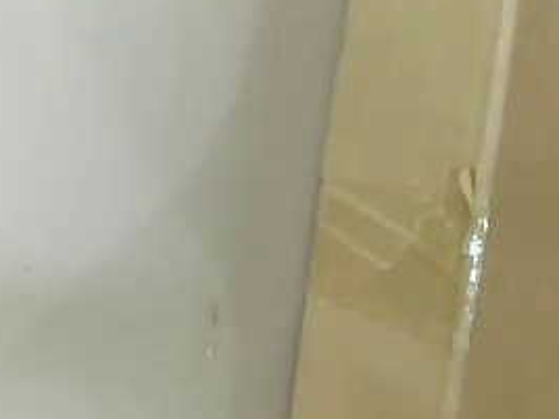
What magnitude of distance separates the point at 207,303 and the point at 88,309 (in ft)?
0.157

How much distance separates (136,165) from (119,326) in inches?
2.39

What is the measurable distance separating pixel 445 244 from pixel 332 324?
0.247ft

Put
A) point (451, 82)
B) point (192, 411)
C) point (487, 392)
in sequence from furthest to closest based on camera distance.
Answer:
point (192, 411) > point (451, 82) > point (487, 392)

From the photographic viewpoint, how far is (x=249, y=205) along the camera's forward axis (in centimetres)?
30.2

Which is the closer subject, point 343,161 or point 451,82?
point 451,82

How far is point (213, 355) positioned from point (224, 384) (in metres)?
0.013

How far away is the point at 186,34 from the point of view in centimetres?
28.6

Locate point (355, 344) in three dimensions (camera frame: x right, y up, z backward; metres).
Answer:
(0.028, -0.050, -0.274)

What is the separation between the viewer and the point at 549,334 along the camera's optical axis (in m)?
0.165

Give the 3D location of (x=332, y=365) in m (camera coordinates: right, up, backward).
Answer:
(0.020, -0.061, -0.289)

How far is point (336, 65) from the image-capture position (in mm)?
316

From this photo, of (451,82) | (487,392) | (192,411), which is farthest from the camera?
(192,411)

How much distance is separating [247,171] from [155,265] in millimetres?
52

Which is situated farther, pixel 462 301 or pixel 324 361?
pixel 324 361

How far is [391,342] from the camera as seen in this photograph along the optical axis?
254 millimetres

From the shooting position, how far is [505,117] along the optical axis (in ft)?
0.682

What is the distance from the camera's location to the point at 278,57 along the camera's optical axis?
0.304m

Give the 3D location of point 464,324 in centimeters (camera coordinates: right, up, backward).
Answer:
(5.5, -3.4, -22.0)

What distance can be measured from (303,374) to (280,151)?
0.093 meters

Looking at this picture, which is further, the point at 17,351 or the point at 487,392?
the point at 17,351

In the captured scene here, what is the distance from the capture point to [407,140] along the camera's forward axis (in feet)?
0.860

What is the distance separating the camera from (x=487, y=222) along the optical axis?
0.712 feet
